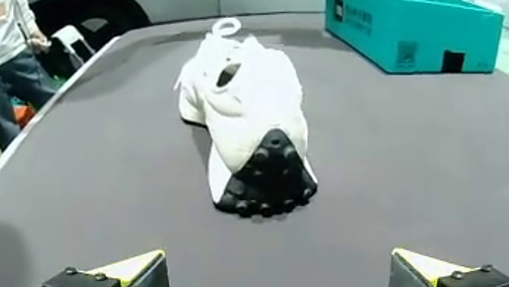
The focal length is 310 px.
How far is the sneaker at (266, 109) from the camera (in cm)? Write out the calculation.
Actual size ≈ 7.8 cm
Edges: (207, 128), (302, 99)
Apparent size = √((302 - 207)² + (128 - 99)²) = 99 px
Distance = focal length × actual size / apparent size = 310 × 7.8 / 99 = 24.4 cm
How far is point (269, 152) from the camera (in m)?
0.215
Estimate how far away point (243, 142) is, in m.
0.226
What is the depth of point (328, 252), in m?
0.219
